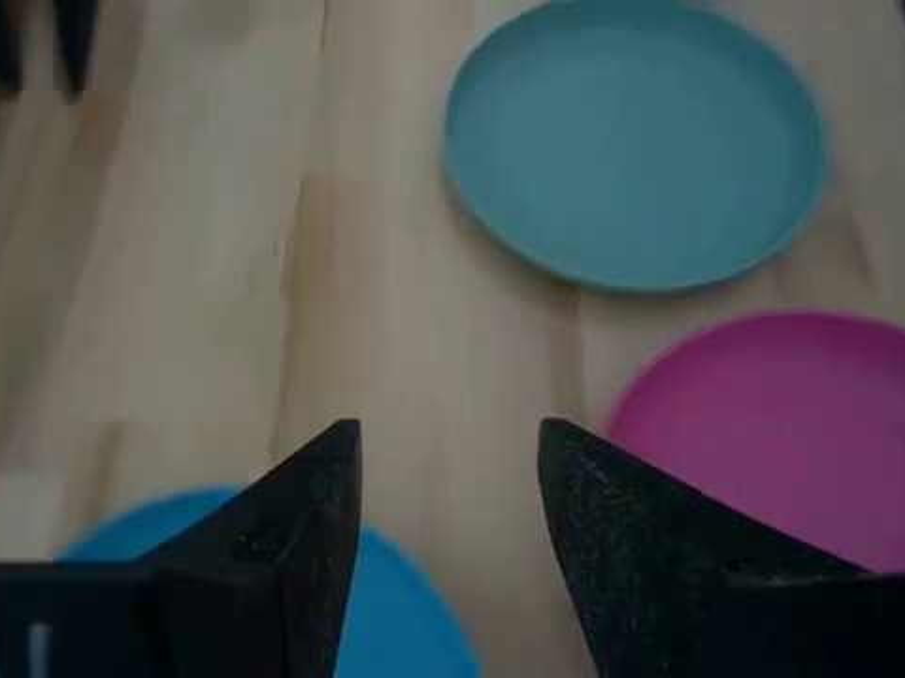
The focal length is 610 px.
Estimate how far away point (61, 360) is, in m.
0.30
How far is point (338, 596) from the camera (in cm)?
8.6
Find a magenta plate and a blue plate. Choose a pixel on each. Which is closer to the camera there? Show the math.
Magenta plate: pixel (817, 415), depth ~ 26.3 cm
Blue plate: pixel (636, 149), depth ~ 32.6 cm
Depths: 26.3 < 32.6
Closer: magenta plate
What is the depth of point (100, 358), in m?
0.30
